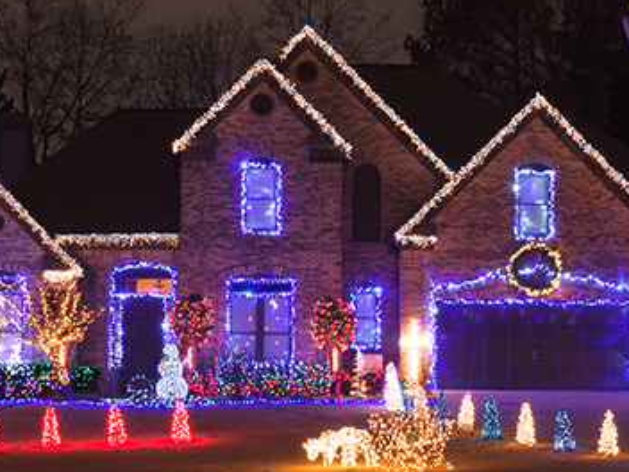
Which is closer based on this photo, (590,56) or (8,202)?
(8,202)

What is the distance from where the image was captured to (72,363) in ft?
130

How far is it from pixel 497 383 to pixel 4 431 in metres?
14.7

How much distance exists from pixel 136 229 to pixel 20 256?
305 centimetres

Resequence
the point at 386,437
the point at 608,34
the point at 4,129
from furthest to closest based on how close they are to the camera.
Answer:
the point at 608,34
the point at 4,129
the point at 386,437

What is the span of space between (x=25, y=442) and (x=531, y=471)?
31.8 ft

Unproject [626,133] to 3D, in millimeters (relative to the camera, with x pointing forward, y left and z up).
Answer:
(51732, -10394, 3425)

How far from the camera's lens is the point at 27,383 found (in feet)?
122

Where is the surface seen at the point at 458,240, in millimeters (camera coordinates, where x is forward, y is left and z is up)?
(39062, -3615, -112)

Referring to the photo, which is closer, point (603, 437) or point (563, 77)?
point (603, 437)

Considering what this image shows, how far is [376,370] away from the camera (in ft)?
128

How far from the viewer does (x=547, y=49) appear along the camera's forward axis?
187ft

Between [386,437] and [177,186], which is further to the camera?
[177,186]

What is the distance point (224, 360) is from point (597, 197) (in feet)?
33.7

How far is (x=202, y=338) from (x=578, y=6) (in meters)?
24.1

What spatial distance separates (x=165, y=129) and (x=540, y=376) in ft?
43.8

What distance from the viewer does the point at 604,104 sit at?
56.5m

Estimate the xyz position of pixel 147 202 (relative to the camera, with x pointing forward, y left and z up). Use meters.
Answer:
(41.51, 4.44, 0.88)

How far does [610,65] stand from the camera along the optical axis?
55.7 metres

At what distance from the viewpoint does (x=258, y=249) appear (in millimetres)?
39691

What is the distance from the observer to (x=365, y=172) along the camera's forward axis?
40.9 m

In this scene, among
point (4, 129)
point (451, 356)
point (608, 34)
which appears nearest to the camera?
point (451, 356)

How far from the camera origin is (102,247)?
1600 inches
